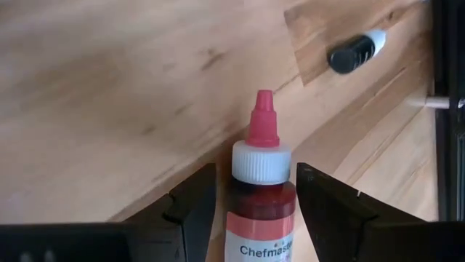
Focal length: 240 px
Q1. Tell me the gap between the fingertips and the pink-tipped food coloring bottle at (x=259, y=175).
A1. 11 millimeters

